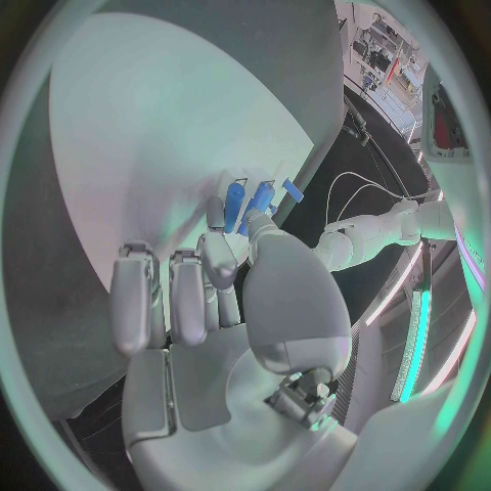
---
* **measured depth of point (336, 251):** 0.31 meters.
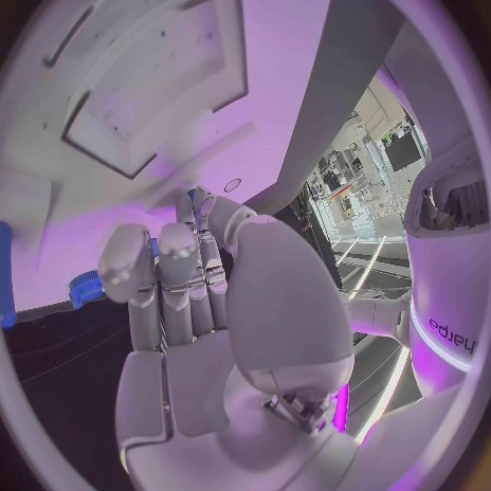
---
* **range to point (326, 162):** 2.47 meters.
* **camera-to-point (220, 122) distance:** 0.08 meters.
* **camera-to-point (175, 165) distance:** 0.09 meters.
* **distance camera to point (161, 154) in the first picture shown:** 0.06 meters.
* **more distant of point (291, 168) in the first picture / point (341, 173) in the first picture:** Point (341, 173) in the first picture.
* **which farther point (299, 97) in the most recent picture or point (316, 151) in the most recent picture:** Point (316, 151) in the most recent picture.
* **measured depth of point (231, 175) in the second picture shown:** 0.15 meters.
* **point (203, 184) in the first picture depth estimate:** 0.10 meters.
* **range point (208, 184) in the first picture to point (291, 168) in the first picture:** 0.20 meters.
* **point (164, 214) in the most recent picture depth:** 0.13 meters.
